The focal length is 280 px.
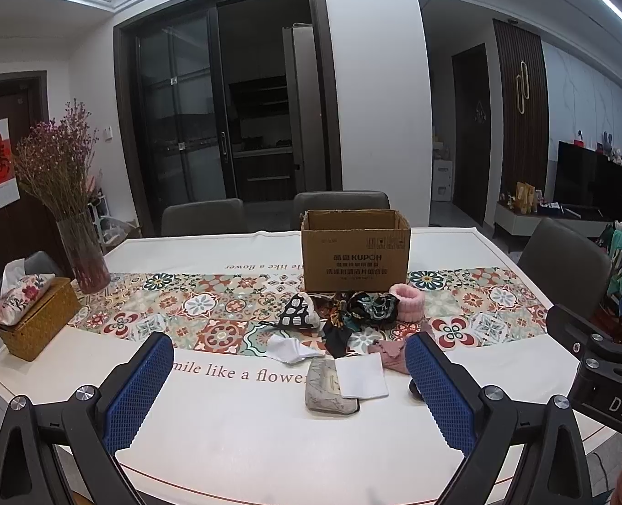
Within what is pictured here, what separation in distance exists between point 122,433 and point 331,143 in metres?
1.72

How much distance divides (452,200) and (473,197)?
634 mm

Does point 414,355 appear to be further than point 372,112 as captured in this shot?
No

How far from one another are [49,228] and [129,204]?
72.0cm

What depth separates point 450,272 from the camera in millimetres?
677

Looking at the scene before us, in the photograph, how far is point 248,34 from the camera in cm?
263.8

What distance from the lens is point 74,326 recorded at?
515 mm

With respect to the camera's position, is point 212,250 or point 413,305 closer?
point 413,305

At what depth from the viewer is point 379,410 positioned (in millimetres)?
355

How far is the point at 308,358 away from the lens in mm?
461

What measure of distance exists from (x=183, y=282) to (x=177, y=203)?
1500 mm

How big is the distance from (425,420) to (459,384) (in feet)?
1.11

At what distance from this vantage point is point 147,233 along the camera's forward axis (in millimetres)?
1988

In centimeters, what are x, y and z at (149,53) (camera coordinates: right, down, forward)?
(-115.2, -148.3, 142.8)

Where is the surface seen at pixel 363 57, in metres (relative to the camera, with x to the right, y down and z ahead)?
(0.333, -1.149, 1.358)

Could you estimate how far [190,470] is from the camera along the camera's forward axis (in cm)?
26.2

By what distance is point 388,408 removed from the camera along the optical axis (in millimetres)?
355

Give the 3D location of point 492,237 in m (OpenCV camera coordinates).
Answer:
(1.897, -0.153, 2.486)

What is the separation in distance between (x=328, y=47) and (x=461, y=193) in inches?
108.87

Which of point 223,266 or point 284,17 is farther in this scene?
point 284,17

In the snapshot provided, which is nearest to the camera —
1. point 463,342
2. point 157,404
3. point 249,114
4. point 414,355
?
point 414,355

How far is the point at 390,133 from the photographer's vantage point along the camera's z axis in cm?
155.3

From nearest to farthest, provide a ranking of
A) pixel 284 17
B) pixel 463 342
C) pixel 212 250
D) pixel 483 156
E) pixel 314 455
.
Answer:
pixel 314 455, pixel 463 342, pixel 212 250, pixel 284 17, pixel 483 156
